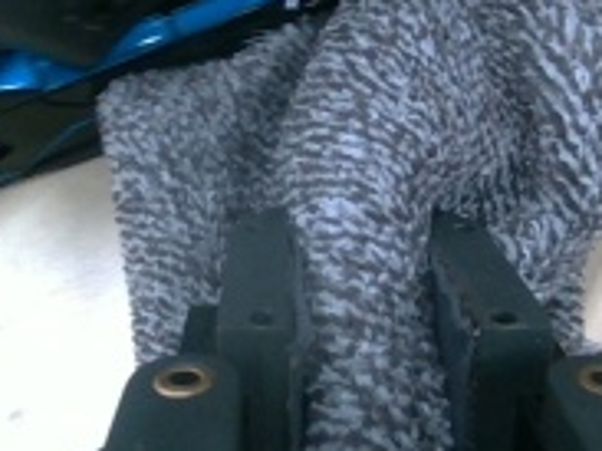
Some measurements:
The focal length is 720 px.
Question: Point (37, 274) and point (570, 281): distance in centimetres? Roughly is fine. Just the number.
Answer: 9

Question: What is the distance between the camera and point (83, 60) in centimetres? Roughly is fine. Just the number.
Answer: 11

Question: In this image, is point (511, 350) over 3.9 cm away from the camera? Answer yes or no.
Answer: yes

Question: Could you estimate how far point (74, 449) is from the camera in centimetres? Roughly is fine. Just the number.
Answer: 12

